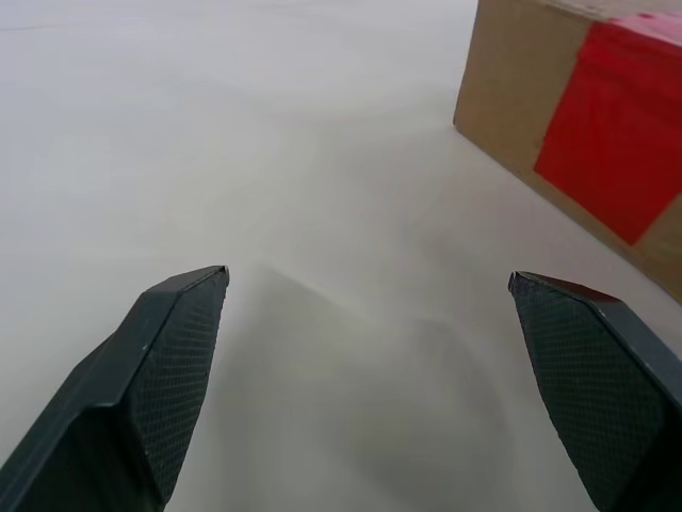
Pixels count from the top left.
- Estimate how far from the lens the spot at column 183, row 394 is.
a: 15.9 cm b: 7.5 cm c: 33.5 cm
- b
- How far away from the viewer does the spot at column 383, row 281 sit?
a: 12.1 cm b: 18.6 cm
- a
- How far is the spot at column 383, row 281 away from the spot at column 671, row 245?
a: 4.0 cm b: 8.5 cm
- b
- Judging by depth only, is the spot at column 177, row 340 nearer to the viewer than the spot at column 648, row 297?
a: Yes b: No
- a
- Is the spot at column 500, row 475 further away from the camera than the spot at column 671, row 245?
a: Yes b: No
- b
- How far away does the spot at column 287, row 320 sit from the point where this was shot?
a: 11.0 cm b: 5.3 cm c: 23.0 cm
- a
- In three-dimensional space, how far apart are the spot at column 177, row 340 and the spot at column 500, row 475?
a: 6.8 cm b: 3.3 cm c: 0.8 cm d: 1.6 cm
- a
